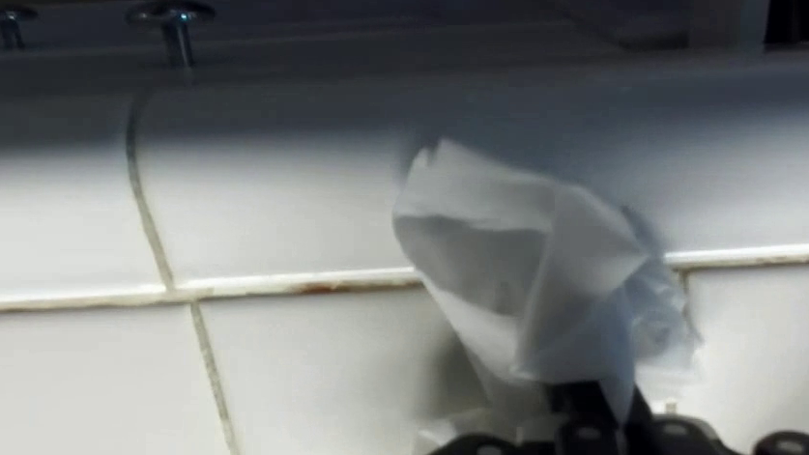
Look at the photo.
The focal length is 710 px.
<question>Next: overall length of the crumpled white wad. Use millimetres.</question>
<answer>70</answer>
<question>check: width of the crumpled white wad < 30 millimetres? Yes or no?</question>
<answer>no</answer>
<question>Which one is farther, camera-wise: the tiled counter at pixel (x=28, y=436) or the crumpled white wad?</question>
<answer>tiled counter</answer>
